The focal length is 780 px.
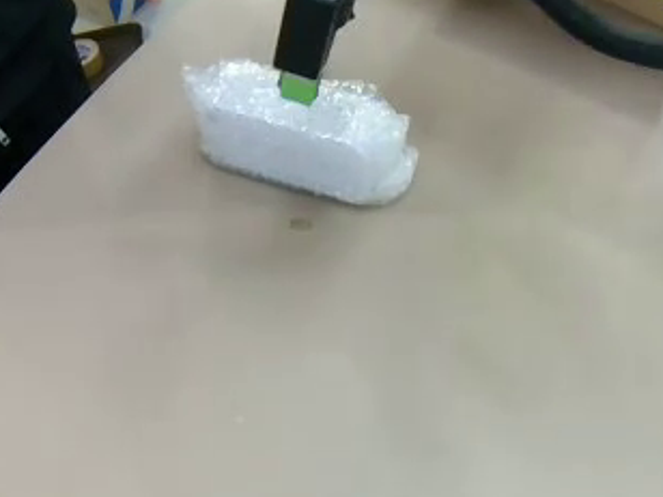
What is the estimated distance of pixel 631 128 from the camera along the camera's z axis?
64.7 cm

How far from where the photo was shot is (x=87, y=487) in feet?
1.60

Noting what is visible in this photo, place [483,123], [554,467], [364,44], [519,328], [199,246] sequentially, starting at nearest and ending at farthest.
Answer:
[554,467] < [519,328] < [199,246] < [483,123] < [364,44]

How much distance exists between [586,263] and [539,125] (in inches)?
5.45

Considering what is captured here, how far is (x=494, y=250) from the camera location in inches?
22.86

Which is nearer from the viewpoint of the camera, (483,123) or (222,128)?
(222,128)

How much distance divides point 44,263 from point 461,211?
0.33 meters

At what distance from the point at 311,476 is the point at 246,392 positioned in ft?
0.24

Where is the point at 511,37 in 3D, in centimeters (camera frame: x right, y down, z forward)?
(16.7, -20.2, 70.7)

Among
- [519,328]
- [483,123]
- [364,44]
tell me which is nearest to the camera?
[519,328]

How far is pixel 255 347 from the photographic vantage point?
54.2 cm

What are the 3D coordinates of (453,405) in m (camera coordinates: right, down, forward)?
(0.083, 0.106, 0.516)

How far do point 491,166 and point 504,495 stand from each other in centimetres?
26.9

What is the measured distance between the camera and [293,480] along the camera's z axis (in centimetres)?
49.1

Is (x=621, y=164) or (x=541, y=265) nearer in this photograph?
(x=541, y=265)

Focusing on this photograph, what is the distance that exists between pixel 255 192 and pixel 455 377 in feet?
0.70

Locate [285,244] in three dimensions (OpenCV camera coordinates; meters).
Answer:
(-0.035, -0.004, 0.587)

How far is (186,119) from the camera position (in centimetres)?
65.7

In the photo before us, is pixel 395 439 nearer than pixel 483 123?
Yes

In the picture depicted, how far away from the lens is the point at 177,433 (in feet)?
1.67

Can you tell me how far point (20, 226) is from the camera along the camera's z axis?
0.60m

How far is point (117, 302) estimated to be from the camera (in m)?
0.56

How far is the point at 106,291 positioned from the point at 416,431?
25.1cm
